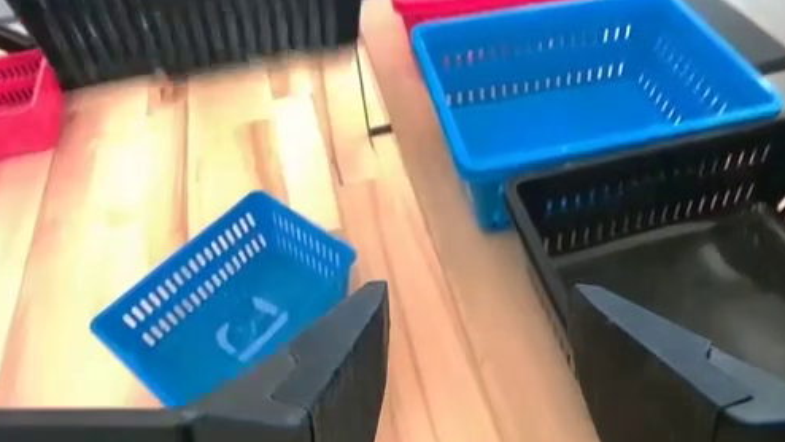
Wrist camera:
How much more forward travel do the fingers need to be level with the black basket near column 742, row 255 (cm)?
12.4
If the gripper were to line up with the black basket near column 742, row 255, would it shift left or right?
right
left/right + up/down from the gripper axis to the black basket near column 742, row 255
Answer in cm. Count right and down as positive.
[13.4, 4.9]
